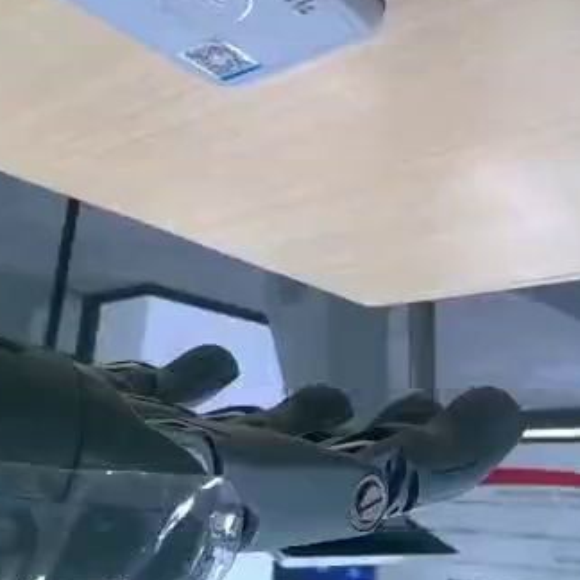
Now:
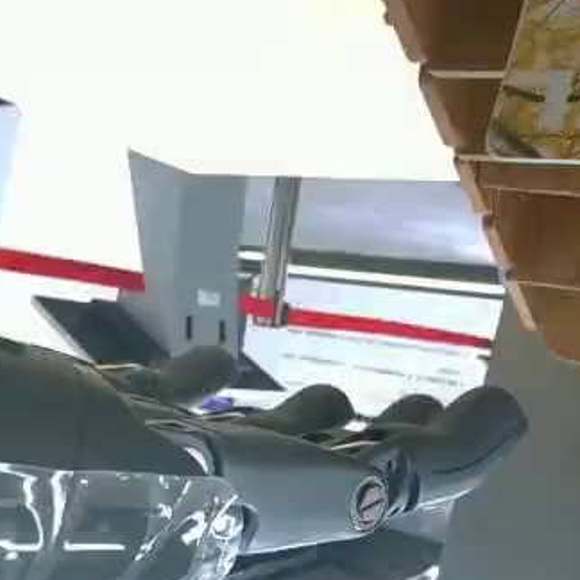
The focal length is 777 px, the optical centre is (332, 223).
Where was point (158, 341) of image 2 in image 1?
hidden
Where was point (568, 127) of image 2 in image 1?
out of view
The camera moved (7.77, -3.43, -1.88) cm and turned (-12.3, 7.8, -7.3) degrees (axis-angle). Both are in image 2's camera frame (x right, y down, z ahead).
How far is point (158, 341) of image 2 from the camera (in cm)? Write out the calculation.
Match in image 1: hidden, so can't triangulate
Depth by eye: about 153.4 cm
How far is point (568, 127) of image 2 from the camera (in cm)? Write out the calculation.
Match in image 1: out of view, so can't triangulate
Depth by eye: about 9.7 cm
